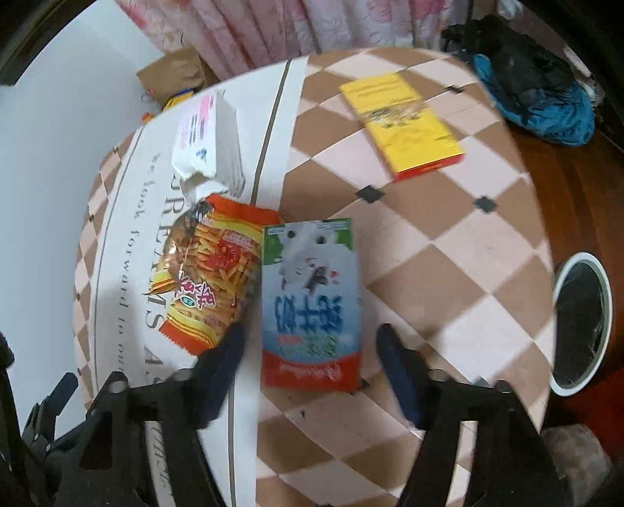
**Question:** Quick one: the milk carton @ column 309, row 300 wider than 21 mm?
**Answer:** Yes

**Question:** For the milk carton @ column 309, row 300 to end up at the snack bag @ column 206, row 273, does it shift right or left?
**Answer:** Left

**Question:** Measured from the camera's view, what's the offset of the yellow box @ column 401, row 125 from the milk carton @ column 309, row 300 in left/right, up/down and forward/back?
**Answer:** Right by 67 mm, up by 120 mm, forward by 23 mm

